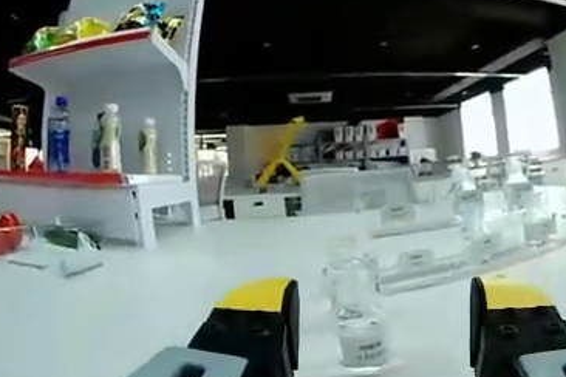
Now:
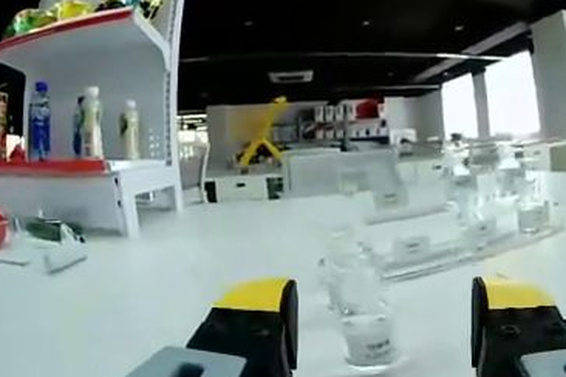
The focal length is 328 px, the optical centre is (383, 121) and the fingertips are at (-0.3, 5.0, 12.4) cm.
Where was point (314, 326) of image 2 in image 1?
[318, 331]
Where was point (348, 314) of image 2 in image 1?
[344, 317]
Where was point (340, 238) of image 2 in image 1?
[342, 246]
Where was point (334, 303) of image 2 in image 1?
[333, 307]
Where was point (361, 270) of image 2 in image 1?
[354, 271]
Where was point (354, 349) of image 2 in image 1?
[348, 351]
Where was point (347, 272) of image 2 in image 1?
[341, 274]
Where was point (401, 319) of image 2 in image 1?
[396, 324]
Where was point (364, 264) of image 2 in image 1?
[357, 267]
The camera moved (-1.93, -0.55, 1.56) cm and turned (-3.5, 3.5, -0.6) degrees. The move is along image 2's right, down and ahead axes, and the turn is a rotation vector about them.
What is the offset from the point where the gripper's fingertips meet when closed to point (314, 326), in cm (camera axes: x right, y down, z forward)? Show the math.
Same point in image 1: (318, 331)
Lens distortion: too large to triangulate
Estimated depth ≈ 26.5 cm
Right of the camera ≈ -6.6 cm
Down from the camera ≈ 19.8 cm
Offset = (right, down, depth) − fingertips = (-6.6, 19.8, 26.5) − (-0.3, 5.0, 12.4) = (-6.3, 14.8, 14.1) cm
Between the fingers? no
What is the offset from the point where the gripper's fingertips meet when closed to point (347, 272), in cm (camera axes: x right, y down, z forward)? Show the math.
Same point in image 1: (341, 274)
Lens distortion: noticeable, but triangulation still works here
Corrected for the turn = (341, 274) rotated by (3.5, -3.5, 0.6) degrees = (320, 251)
Shift in x = 320 − 347 = -27 px
Pixels from centre = 320 − 383 = -63 px
Depth = (focal length × move right − pixels from centre × move ahead) / shift = (328 × (-1.93) − (-63) × 1.56) / (-27) = (-633.04 − (-98.28)) / (-27) = -534.76 / (-27) = 19.8 cm
Right of the camera ≈ -2.4 cm
Down from the camera ≈ 9.9 cm
Offset = (right, down, depth) − fingertips = (-2.4, 9.9, 19.8) − (-0.3, 5.0, 12.4) = (-2.1, 4.9, 7.4) cm
Between the fingers? no
